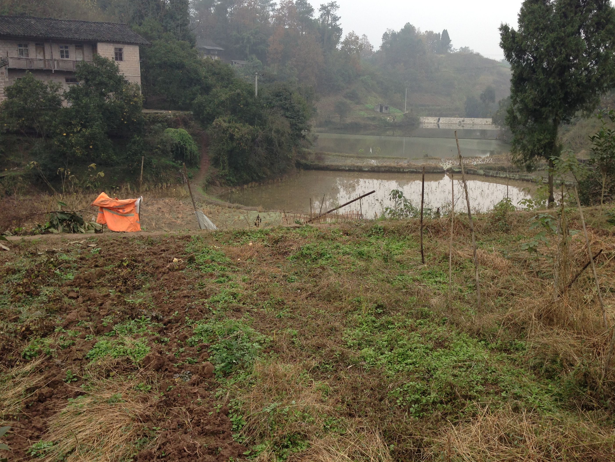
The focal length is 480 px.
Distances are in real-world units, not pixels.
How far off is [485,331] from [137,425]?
10.8 ft

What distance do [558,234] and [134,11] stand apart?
32.6 metres

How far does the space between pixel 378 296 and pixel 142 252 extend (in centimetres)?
382

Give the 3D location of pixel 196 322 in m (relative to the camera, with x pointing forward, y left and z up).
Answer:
(5.08, 1.17, -0.97)

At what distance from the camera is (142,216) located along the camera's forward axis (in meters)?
14.4

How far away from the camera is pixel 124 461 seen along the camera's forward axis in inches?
126

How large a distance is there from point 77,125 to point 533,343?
1847 centimetres

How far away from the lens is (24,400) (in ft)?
12.6

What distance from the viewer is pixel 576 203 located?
941cm

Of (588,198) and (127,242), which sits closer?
(127,242)

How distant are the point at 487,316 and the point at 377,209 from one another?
35.1 feet

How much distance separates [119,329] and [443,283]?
12.6ft

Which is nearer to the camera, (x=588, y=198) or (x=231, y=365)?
(x=231, y=365)

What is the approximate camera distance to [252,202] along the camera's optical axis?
19701 mm

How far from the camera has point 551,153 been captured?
1184 centimetres

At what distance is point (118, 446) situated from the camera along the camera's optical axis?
10.8 feet

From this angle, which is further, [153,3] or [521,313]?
[153,3]

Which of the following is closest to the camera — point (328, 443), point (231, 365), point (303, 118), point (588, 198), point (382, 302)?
point (328, 443)

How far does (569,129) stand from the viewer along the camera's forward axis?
2629 centimetres

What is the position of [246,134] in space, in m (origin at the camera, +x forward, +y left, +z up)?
(22.82, 2.87, 4.57)

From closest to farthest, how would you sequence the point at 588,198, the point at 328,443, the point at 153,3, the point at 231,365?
the point at 328,443 → the point at 231,365 → the point at 588,198 → the point at 153,3

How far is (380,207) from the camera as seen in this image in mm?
15814

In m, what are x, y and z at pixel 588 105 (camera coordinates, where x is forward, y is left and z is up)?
(11.85, -7.10, 3.17)
